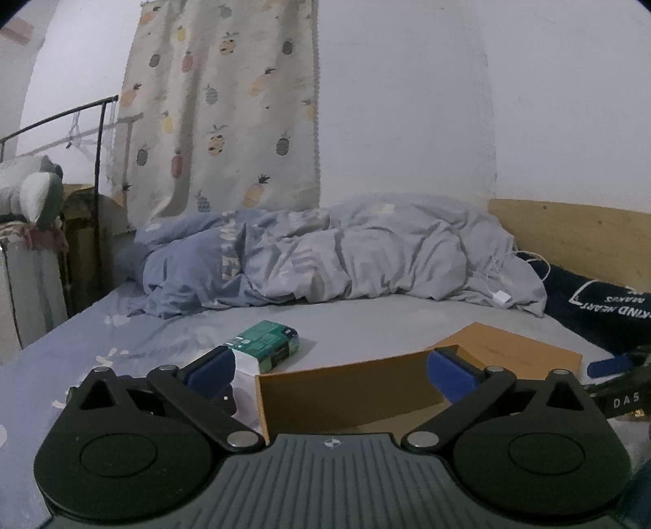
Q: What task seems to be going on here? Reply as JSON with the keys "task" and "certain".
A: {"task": "handling a small green box and an open cardboard box on a bed, perhaps to pack or unpack it", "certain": false}
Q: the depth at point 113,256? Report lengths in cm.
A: Around 122 cm
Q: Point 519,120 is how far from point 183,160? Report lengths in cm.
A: Around 171 cm
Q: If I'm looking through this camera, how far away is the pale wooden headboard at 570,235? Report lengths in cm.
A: Around 97 cm
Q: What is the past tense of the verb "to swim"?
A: Swam
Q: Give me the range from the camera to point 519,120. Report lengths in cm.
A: Around 122 cm
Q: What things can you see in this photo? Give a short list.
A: Bed, quilt, curtain, wooden headboard, boxes, plush toy, black gripper
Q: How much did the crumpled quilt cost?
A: Can't tell from the photo.
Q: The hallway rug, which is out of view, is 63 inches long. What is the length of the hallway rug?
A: 63 inches
